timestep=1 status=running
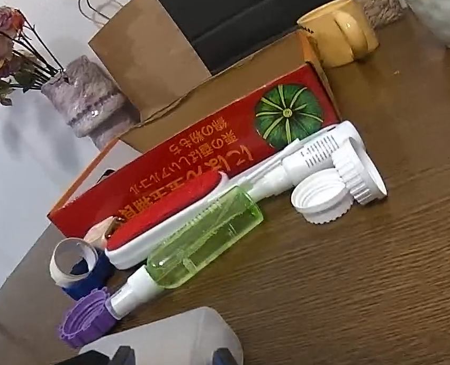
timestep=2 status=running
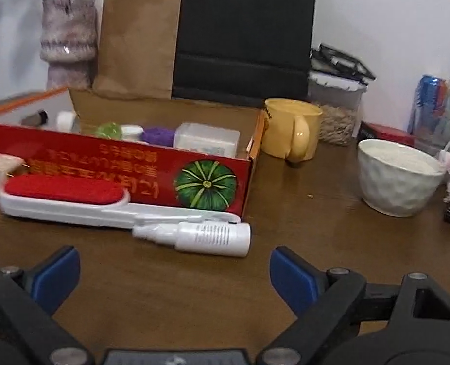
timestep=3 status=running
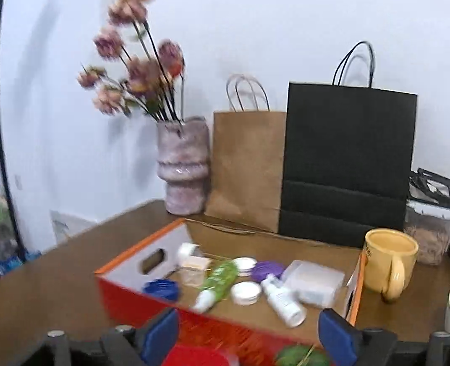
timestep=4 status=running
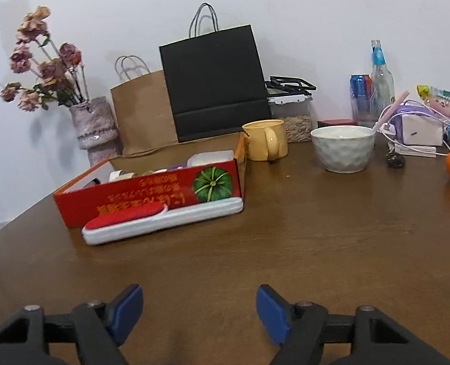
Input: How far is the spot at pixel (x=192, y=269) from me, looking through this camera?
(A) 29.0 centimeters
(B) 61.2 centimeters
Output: (A)
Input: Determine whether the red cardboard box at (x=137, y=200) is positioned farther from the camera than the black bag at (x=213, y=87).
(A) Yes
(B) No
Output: (B)
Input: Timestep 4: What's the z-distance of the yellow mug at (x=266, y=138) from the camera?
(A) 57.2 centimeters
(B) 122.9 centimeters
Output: (A)
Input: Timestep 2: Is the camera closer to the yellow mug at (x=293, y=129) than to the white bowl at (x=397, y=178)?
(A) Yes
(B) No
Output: (B)
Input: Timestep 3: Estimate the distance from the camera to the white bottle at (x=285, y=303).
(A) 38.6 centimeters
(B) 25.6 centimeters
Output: (A)
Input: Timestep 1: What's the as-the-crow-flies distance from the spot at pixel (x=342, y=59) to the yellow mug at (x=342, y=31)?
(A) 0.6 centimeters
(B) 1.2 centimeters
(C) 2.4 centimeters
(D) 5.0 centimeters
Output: (D)
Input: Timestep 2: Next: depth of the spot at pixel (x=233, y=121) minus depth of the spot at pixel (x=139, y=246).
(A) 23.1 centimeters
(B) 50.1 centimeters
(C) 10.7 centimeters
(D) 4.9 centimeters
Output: (A)
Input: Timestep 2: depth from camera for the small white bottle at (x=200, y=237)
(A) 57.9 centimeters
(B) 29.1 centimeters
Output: (B)
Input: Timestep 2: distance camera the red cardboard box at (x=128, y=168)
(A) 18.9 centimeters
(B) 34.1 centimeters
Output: (B)
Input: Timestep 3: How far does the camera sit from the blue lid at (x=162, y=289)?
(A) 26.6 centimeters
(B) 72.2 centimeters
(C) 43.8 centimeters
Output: (C)
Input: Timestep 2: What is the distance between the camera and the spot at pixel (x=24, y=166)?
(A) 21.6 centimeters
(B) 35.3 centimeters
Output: (B)
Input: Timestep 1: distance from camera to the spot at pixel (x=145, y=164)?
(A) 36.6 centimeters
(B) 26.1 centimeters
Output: (A)
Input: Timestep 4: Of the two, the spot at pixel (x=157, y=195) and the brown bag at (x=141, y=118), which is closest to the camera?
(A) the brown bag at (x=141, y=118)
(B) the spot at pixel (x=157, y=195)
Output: (B)
